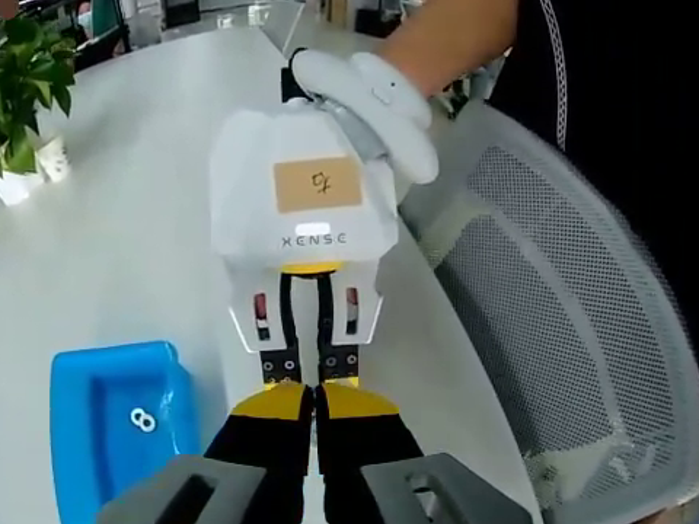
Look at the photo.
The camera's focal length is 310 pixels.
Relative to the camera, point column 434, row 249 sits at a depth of 349 millimetres.
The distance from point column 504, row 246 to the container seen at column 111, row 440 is 402 millimetres.
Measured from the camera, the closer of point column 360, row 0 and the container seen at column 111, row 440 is the container seen at column 111, row 440.
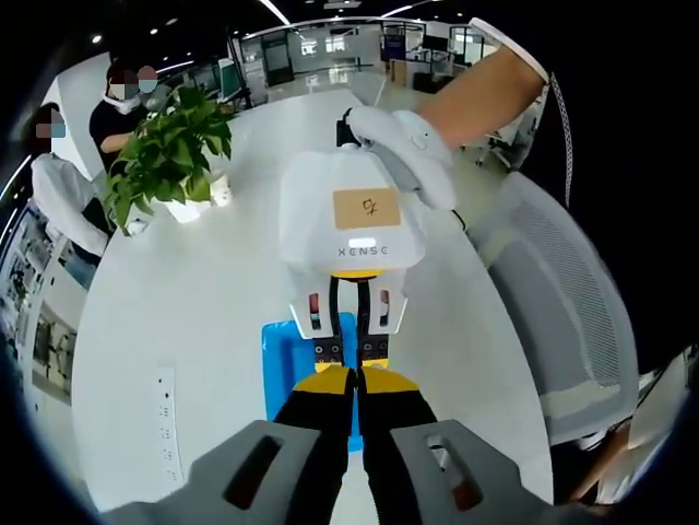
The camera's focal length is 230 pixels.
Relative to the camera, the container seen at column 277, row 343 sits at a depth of 295 millimetres.
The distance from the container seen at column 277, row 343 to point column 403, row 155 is 290 millimetres.
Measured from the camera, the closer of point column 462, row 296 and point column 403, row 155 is point column 403, row 155.
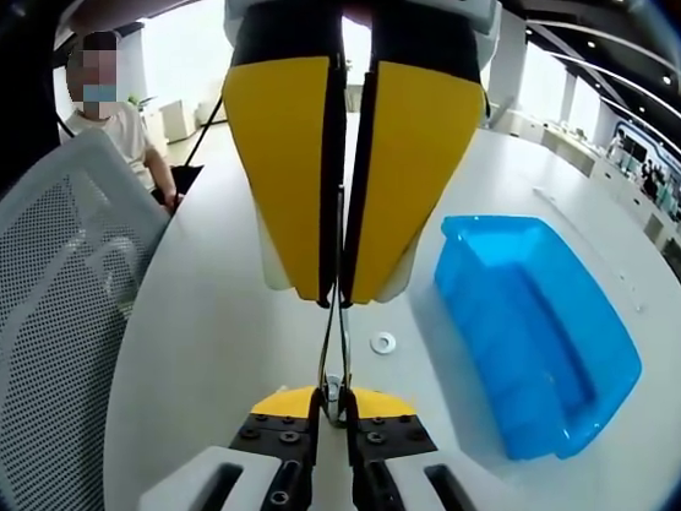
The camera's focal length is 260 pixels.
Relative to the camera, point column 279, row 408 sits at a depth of 80 millimetres.
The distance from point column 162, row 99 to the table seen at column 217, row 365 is 4715 millimetres.
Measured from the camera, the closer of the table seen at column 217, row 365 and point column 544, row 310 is the table seen at column 217, row 365.
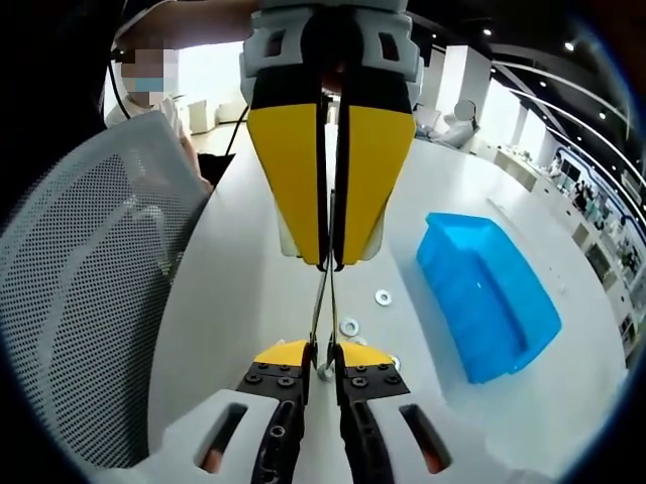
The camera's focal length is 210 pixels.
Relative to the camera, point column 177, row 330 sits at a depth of 130 millimetres.
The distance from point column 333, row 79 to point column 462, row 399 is 221 millimetres.
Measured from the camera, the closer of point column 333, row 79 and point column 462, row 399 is point column 333, row 79.
